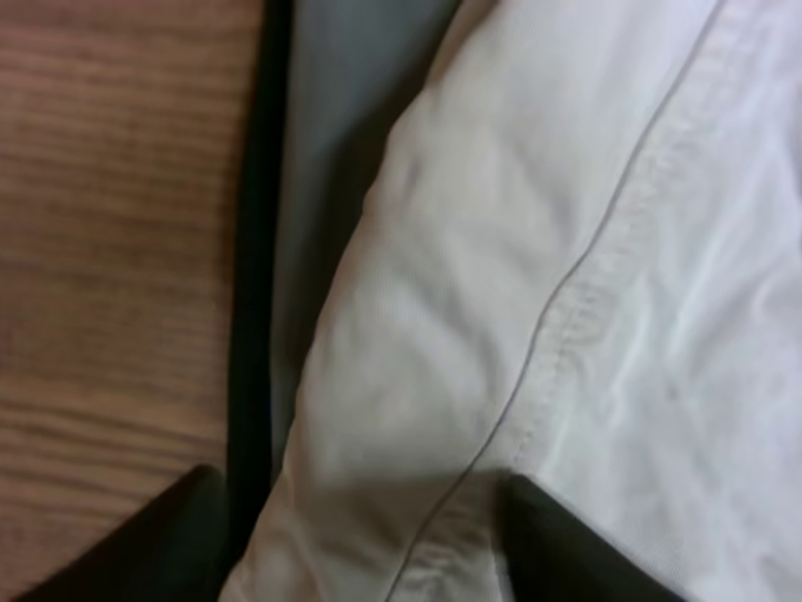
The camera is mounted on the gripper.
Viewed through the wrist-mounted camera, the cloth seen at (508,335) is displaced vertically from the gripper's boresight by 0.024 metres up.
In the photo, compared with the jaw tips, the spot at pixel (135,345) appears higher.
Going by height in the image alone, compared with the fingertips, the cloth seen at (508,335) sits higher.
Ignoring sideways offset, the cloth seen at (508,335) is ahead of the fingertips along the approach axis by 0.015 metres.
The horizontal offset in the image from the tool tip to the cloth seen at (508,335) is 0.027 metres right.
